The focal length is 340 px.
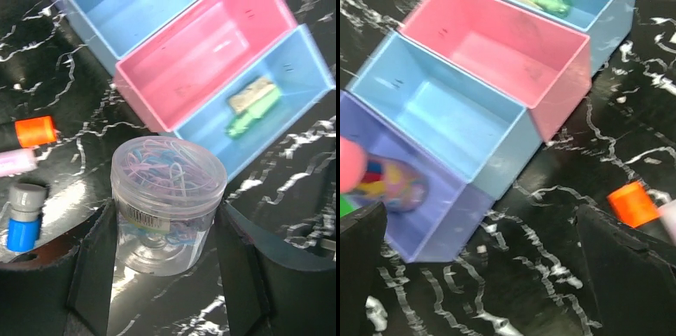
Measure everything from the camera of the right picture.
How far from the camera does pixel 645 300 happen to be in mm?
90

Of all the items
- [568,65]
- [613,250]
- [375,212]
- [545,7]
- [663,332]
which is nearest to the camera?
[663,332]

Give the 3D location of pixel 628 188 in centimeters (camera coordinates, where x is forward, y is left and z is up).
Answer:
(27.5, -9.6, -1.7)

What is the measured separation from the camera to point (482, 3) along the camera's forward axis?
1.072 ft

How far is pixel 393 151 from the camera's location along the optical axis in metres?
0.37

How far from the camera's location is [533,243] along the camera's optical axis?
0.30 m

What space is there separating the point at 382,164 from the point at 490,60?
0.566 feet

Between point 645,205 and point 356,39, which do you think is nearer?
point 645,205

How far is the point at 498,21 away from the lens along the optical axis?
0.33 m

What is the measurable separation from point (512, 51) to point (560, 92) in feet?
0.37

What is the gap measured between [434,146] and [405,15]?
20.9 cm

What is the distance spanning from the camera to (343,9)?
482 millimetres

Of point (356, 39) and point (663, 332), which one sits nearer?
point (663, 332)

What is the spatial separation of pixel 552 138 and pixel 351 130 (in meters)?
0.21

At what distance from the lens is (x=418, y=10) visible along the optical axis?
32.3cm

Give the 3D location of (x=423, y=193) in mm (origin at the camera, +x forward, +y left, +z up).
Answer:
(330, 84, -26)

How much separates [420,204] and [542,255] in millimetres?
130

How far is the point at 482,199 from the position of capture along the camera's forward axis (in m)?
0.29

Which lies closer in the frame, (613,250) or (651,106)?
(613,250)

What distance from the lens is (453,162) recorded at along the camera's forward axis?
34.2 centimetres

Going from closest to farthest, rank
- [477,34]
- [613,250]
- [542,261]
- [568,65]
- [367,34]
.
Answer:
[613,250]
[568,65]
[542,261]
[477,34]
[367,34]

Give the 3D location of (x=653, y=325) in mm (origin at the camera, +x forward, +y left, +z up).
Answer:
(85, -36, -39)

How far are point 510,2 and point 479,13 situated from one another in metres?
0.06
